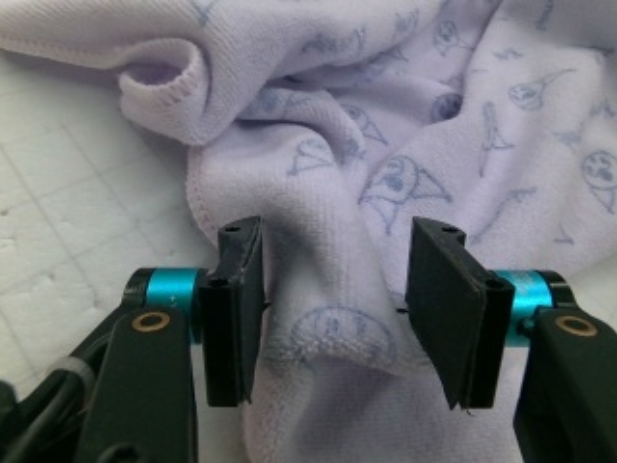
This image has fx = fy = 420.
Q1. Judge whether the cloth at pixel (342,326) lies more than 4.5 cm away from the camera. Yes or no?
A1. yes

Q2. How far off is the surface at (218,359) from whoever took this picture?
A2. 7.3 cm

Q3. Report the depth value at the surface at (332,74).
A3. 15.9 cm

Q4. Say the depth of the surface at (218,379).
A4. 7.3 cm

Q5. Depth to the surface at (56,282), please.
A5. 10.8 cm

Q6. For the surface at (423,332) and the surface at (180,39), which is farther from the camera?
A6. the surface at (180,39)

